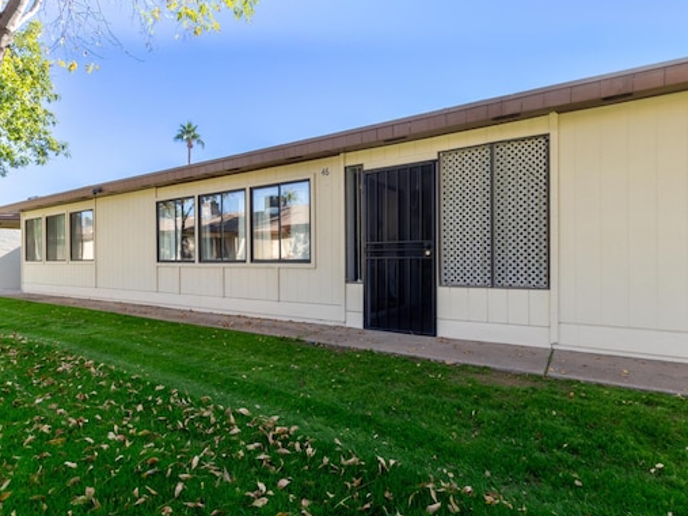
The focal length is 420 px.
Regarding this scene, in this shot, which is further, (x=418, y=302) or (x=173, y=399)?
(x=418, y=302)

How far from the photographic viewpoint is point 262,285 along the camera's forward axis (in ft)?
25.1

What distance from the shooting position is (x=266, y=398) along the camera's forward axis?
11.1ft

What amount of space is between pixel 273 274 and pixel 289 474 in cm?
543

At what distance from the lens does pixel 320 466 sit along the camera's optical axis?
2.32 metres

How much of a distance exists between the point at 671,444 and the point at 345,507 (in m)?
2.06

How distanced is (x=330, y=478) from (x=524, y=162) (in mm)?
4463

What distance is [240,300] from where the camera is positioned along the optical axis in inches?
313

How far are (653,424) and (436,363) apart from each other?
1910 millimetres

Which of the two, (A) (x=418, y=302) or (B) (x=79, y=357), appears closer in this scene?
(B) (x=79, y=357)

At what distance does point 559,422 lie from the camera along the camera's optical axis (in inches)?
116

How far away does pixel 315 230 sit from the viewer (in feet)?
22.8

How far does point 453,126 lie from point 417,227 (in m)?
1.40

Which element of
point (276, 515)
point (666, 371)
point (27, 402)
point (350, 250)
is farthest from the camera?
point (350, 250)

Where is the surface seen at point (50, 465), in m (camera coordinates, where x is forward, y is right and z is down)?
(2.24, -1.63, 1.15)

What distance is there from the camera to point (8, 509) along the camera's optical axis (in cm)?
186

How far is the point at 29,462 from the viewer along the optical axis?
7.44ft

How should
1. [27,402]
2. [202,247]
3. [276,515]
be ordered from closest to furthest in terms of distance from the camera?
[276,515], [27,402], [202,247]

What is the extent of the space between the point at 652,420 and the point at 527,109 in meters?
3.31

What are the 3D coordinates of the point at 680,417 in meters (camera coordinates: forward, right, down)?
(3.03, 2.31, 1.10)

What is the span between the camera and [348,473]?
7.43 feet

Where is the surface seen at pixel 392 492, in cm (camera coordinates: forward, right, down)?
(210, 24, 116)

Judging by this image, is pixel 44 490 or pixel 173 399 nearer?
pixel 44 490
